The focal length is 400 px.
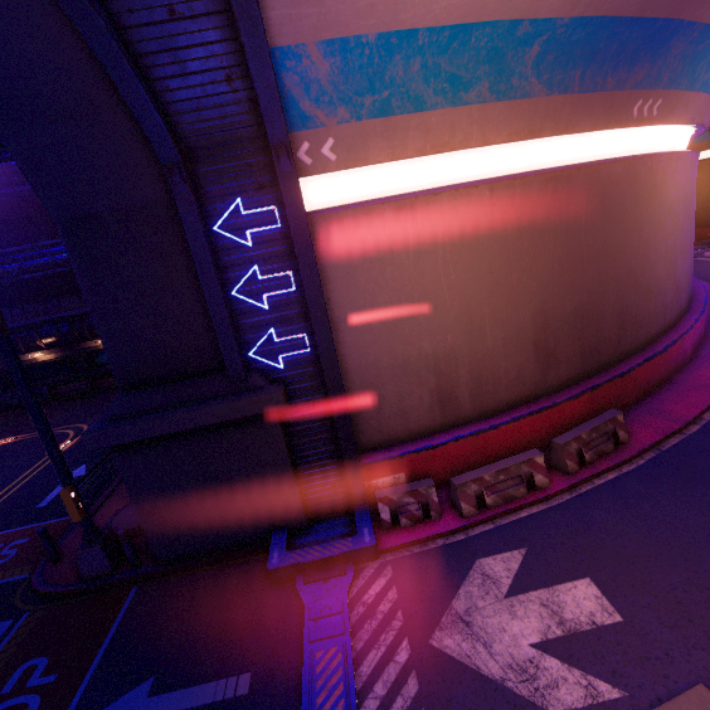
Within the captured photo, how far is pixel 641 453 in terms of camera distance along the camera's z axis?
10.8 meters

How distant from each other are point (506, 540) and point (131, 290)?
9976 millimetres

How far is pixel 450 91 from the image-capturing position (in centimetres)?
850

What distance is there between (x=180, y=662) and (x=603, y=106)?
15894 mm

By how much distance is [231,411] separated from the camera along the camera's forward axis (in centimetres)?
903

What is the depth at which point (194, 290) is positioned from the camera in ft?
29.4

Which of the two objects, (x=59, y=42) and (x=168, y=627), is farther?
(x=168, y=627)

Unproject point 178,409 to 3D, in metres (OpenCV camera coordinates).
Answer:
(-3.94, 1.22, 9.04)

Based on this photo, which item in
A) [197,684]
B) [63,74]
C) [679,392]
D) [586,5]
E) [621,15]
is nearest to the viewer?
[63,74]

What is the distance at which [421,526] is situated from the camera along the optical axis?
9743 millimetres

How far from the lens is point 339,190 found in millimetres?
9595

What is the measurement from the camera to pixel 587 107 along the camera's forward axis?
33.0 feet

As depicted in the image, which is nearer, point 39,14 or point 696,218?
point 39,14

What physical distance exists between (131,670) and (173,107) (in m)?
10.6

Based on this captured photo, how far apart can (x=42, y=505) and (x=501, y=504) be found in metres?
15.8

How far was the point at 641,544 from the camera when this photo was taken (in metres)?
8.20

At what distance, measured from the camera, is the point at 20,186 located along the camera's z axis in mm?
30132

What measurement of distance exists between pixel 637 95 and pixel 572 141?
1925 millimetres

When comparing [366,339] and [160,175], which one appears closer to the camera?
[160,175]

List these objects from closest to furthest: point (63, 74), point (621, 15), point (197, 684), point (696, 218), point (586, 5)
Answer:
point (63, 74) → point (197, 684) → point (586, 5) → point (621, 15) → point (696, 218)

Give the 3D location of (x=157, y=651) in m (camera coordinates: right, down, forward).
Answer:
(-3.92, 5.91, 8.10)

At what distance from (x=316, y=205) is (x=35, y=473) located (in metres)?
17.4

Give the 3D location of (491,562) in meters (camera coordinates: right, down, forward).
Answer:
(2.91, 4.40, 8.53)
